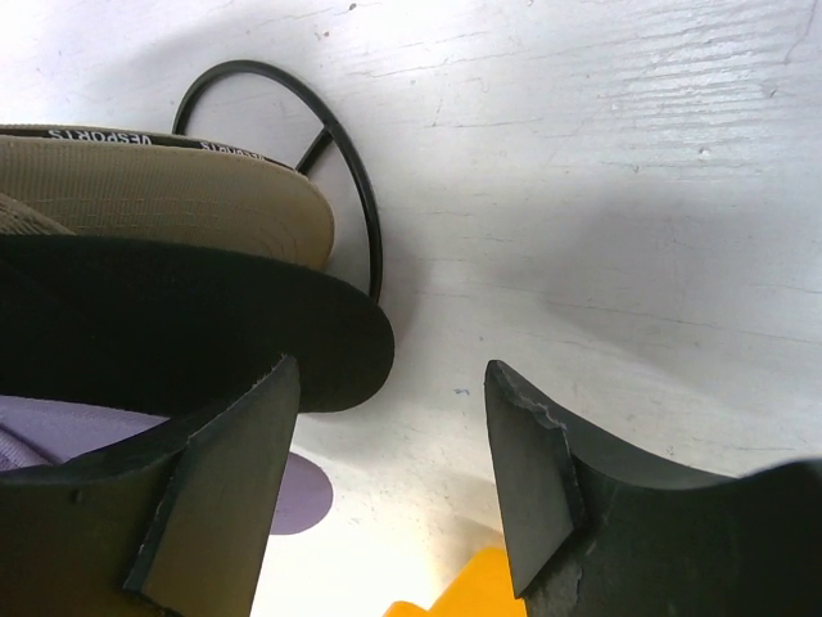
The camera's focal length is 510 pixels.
Operator: Were the tan hat located at (168, 193) exchanged with an item placed at the very middle of the picture, in which direction, right or left, would the item be carried?
Robot: left
Operator: If the black hat located at (194, 323) had to be moved to sit on the centre marker, should it go left or right?
Robot: right
Operator: Starting from the centre of the picture, which direction leads away from the tan hat located at (168, 193), left or right?
Robot: right
